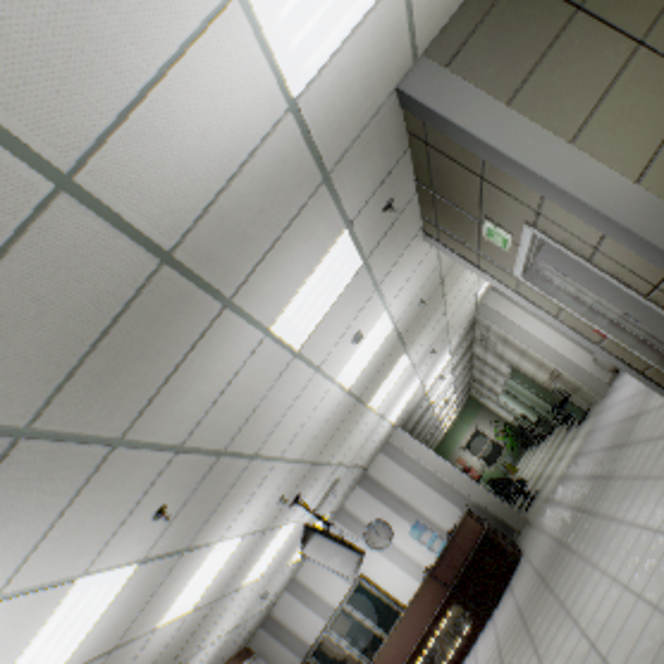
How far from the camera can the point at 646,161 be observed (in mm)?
4581

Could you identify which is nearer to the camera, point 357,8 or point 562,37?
point 357,8

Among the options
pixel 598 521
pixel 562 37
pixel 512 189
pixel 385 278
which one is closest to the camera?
pixel 562 37

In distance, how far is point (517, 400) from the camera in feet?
79.9

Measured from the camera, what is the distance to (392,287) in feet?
27.6

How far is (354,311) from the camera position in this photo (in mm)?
7636

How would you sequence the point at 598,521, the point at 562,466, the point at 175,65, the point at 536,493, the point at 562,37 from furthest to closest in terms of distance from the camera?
the point at 536,493, the point at 562,466, the point at 598,521, the point at 562,37, the point at 175,65

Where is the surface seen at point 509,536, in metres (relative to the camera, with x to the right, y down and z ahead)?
(3.73, 4.08, 15.71)

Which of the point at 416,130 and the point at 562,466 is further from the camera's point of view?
the point at 562,466

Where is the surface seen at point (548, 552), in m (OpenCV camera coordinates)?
(3.09, 3.04, 10.74)

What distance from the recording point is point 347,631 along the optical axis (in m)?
15.4

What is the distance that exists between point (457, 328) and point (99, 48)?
1334cm

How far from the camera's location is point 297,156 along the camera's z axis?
439 cm

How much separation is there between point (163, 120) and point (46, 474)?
82.0 inches

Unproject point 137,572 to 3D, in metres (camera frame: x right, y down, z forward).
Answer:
(-1.47, 1.87, 6.81)

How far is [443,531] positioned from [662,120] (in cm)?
1256

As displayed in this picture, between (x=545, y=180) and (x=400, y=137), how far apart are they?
4.50ft

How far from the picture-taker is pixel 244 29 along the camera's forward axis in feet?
10.5

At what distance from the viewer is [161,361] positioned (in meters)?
4.63

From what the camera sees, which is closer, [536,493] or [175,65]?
[175,65]

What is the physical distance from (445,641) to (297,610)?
455cm

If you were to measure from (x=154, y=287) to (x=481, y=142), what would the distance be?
2.24 m

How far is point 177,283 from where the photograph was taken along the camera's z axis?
4.18 meters
